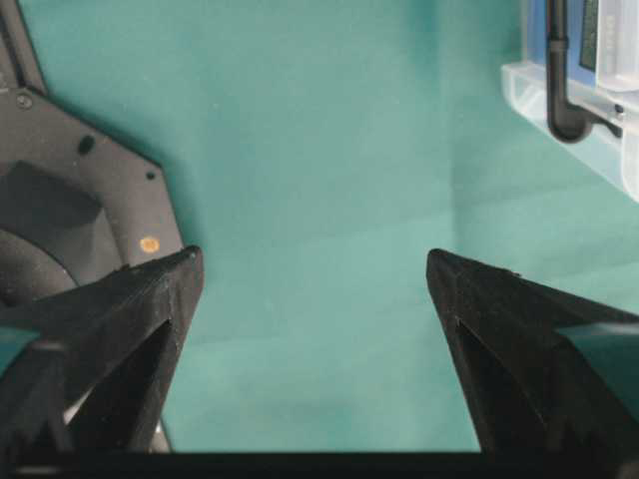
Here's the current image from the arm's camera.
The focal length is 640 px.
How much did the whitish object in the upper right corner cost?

The photo can't tell us that.

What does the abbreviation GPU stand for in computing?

Graphics processing unit

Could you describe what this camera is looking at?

The view looks down on a plain teal-green surface, with two dark gripper fingers reaching in from the lower corners. A dark grey angular piece with holes and a rounded black part sits at the left. At the upper right is part of a whitish, translucent container-like object with a black bent rod or tube against it.

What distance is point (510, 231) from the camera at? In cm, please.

43.8cm

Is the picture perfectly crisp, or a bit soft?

It looks a bit soft, especially on the gripper fingers close to the camera.

